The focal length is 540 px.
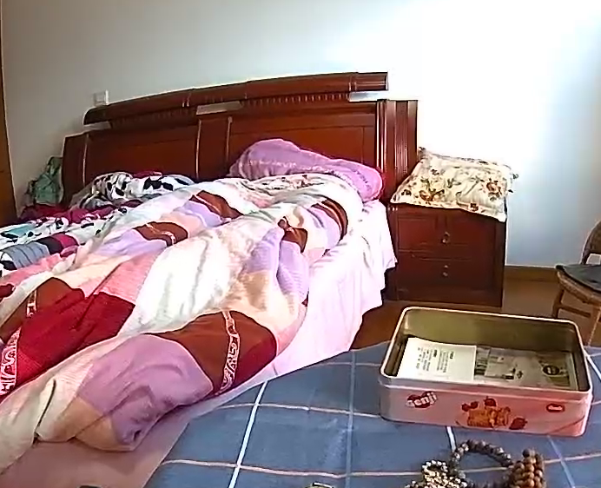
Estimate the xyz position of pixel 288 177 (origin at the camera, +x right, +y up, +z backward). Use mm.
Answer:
(-50, 279, -2236)

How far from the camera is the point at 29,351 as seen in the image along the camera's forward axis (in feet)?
2.773

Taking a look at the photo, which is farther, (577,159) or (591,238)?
(577,159)

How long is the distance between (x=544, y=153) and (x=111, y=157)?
7.636ft

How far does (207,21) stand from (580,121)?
2.044 m

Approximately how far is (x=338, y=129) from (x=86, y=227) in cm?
129.3

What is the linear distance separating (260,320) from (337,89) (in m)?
1.902

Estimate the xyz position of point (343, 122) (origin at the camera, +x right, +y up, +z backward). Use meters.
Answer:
(0.199, 0.591, -2.530)

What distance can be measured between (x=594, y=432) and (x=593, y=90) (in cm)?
245.0

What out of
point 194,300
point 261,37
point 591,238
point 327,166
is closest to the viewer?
point 194,300

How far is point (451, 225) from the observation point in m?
2.308

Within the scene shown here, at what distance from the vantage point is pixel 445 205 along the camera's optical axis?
2.288 m

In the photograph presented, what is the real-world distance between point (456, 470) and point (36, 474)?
638 mm

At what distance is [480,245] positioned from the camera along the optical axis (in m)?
2.287

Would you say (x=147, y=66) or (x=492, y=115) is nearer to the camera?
(x=492, y=115)

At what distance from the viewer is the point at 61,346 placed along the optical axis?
88.9cm

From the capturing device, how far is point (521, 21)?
236.0 centimetres

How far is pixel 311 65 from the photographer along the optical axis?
106.86 inches

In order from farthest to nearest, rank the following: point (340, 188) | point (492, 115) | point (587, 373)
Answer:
point (492, 115) > point (340, 188) > point (587, 373)

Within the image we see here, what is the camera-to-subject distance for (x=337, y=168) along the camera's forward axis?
2273mm

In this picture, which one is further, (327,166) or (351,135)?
(351,135)

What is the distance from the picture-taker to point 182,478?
1.292 ft

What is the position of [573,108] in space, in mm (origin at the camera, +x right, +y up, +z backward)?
(1335, 732, -2377)
